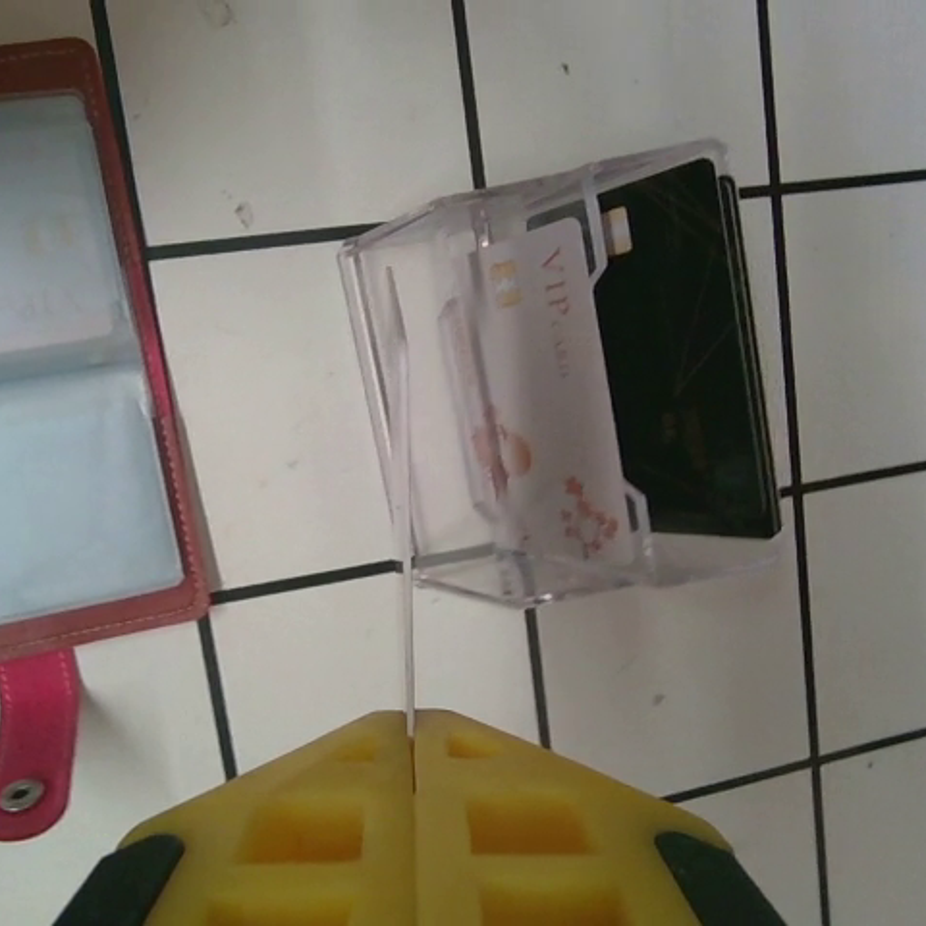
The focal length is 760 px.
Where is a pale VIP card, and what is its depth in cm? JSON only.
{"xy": [539, 425], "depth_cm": 20.2}
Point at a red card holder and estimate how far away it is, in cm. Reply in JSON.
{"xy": [89, 400], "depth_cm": 20.4}
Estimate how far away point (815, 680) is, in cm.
26.8
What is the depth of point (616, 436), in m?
0.186
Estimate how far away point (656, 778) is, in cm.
25.9
